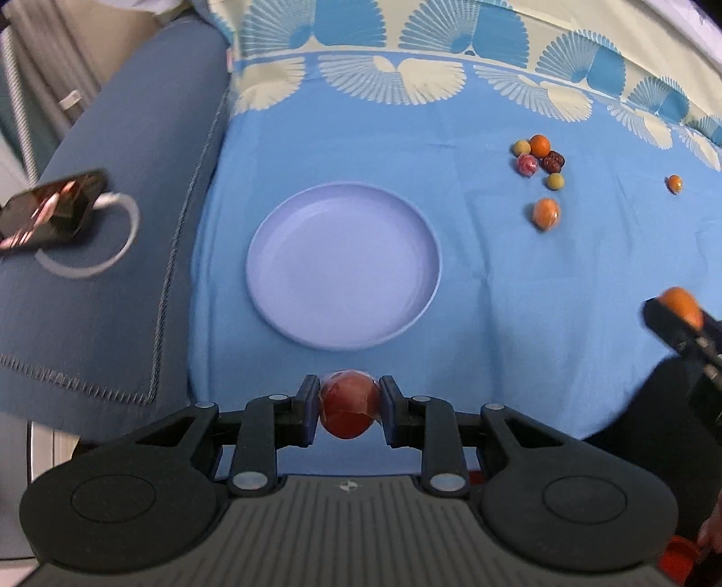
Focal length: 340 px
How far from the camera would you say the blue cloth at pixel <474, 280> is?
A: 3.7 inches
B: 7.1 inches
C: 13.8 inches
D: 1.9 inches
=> C
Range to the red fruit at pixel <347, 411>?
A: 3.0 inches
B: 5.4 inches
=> B
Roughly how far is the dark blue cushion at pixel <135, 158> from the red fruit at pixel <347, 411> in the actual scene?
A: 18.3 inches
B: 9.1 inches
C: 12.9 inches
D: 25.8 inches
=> C
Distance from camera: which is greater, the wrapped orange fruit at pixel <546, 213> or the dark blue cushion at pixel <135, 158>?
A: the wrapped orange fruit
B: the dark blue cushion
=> A
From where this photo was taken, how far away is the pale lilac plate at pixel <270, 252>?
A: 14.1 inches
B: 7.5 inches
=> A
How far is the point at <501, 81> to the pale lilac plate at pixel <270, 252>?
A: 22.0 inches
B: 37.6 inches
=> A
